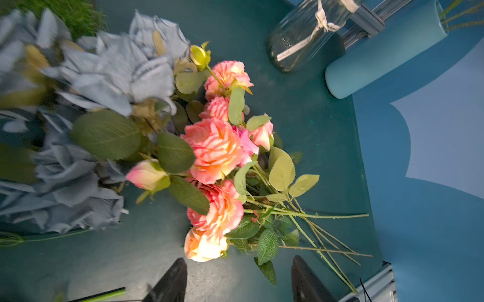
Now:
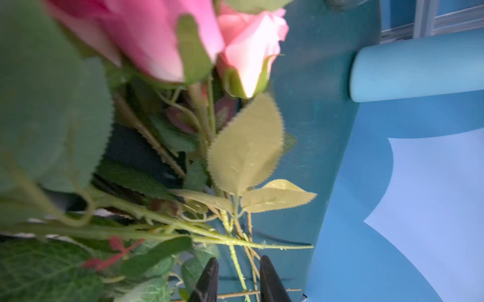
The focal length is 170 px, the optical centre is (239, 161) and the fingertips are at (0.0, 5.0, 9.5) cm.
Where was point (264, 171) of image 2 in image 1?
[292, 176]
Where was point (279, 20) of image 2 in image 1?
[268, 124]
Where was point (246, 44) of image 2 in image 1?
[261, 137]
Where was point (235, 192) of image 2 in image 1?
[285, 189]
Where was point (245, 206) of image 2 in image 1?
[292, 194]
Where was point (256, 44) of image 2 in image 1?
[264, 135]
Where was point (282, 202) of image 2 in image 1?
[308, 185]
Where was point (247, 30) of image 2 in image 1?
[259, 134]
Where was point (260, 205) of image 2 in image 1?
[299, 191]
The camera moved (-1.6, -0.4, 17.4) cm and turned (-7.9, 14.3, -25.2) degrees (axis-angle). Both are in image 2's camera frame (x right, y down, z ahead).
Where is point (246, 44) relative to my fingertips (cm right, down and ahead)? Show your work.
Match in image 1: (261, 137)
Lens distortion: small
With the camera's turn undone = (261, 137) rotated by (7.9, -14.3, 25.2) degrees = (233, 116)
Shift in y = 116 − 44 = 72 px
Pixels from centre = 116 − 161 = -45 px
Depth = (focal length × move down − pixels from centre × move ahead) / shift = (170 × (-0.4) − (-45) × 17.4) / 72 = (-68 − (-783)) / 72 = 715 / 72 = 9.9 cm
Right of the camera ≈ 0.4 cm
Down from the camera ≈ -6.5 cm
From the fingertips = (right, down, depth) − fingertips = (0.4, -6.5, 9.9) − (0.0, 5.0, 9.5) = (0.4, -11.5, 0.4) cm
Would the fingertips close on that exact spot? no
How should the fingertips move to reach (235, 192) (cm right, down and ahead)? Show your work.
Match in image 1: (285, 189)
Lens distortion: small, but non-square pixels can throw off triangulation
Depth ≈ 11.3 cm
Right of the camera ≈ -0.2 cm
Down from the camera ≈ 1.9 cm
From the fingertips = (right, down, depth) − fingertips = (-0.2, 1.9, 11.3) − (0.0, 5.0, 9.5) = (-0.2, -3.1, 1.8) cm
Would the fingertips close on that exact spot? no
